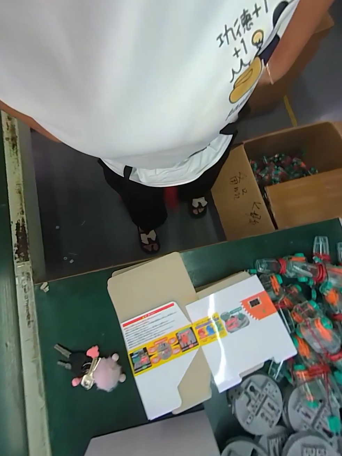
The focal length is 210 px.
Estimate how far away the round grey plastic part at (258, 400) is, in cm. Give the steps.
Edges: (242, 381), (274, 427)
Actual span ≈ 11.6 cm
Span in pixels = √((274 - 242)² + (427 - 381)²) = 56 px
Distance from the camera = focal length · actual span / span in pixels = 210 · 11.6 / 56 = 43.5 cm
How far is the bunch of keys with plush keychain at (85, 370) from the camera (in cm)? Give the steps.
Edges: (57, 363), (121, 366)
Actual span ≈ 13.6 cm
Span in pixels = √((121 - 57)² + (366 - 363)²) = 64 px
Distance from the camera = focal length · actual span / span in pixels = 210 · 13.6 / 64 = 44.6 cm
